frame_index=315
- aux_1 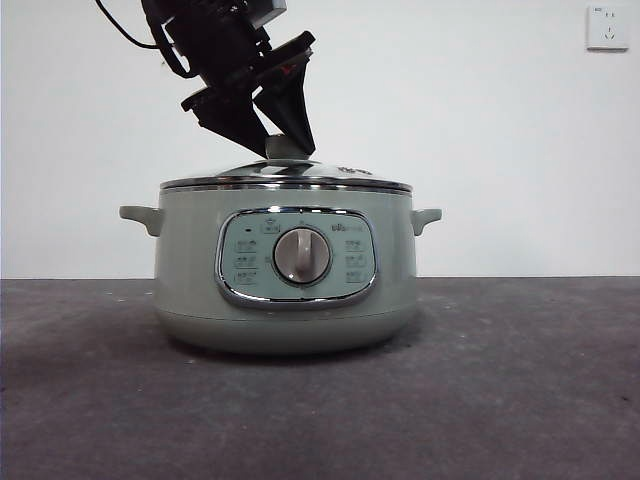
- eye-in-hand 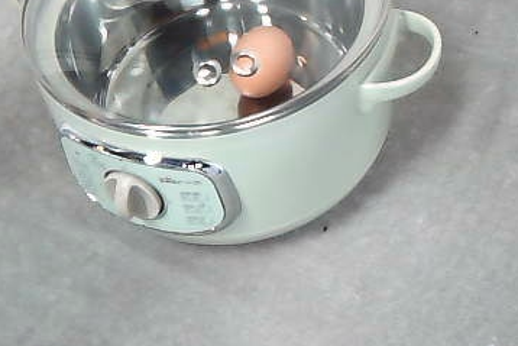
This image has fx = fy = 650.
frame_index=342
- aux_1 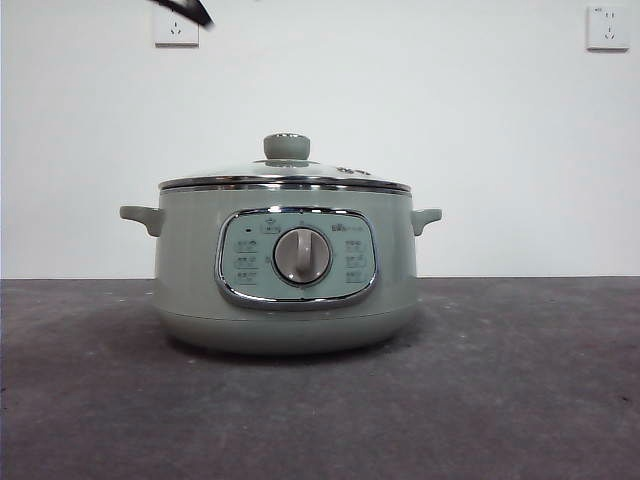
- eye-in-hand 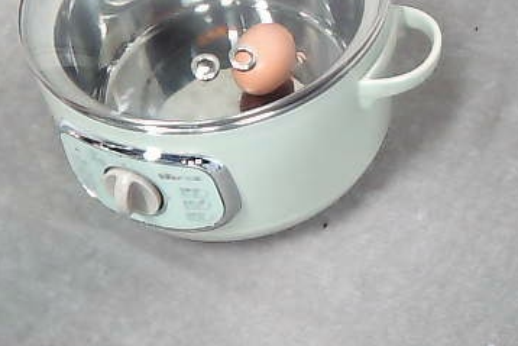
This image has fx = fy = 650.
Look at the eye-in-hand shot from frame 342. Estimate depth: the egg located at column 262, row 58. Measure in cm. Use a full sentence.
The egg located at column 262, row 58 sits 43 cm from the camera.

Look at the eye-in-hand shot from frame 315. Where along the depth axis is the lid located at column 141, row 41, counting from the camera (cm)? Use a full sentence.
The depth of the lid located at column 141, row 41 is 49 cm.

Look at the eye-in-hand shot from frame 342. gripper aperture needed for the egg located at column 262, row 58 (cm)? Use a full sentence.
For the egg located at column 262, row 58, the width is 5 cm.

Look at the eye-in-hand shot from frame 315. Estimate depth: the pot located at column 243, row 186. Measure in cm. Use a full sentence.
The pot located at column 243, row 186 is at a depth of 40 cm.

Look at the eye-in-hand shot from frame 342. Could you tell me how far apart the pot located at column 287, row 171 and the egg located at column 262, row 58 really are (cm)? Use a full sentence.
The straight-line distance between the pot located at column 287, row 171 and the egg located at column 262, row 58 is 8 cm.

